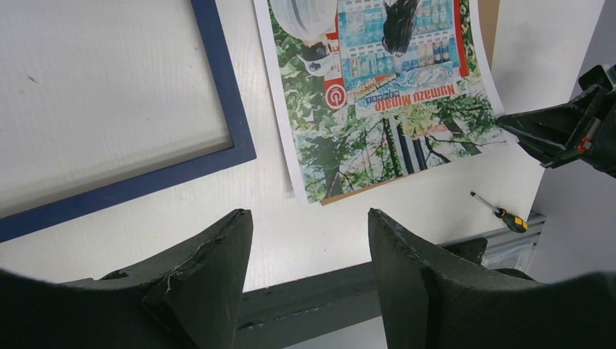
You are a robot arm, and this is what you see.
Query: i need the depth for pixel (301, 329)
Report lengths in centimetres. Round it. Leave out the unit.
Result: 51
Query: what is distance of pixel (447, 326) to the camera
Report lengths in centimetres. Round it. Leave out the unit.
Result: 6
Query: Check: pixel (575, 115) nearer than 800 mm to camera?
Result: Yes.
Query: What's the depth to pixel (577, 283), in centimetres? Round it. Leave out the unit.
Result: 4
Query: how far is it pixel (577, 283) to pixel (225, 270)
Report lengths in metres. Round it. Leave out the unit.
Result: 0.09
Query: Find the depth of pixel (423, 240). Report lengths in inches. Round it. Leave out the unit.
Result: 4
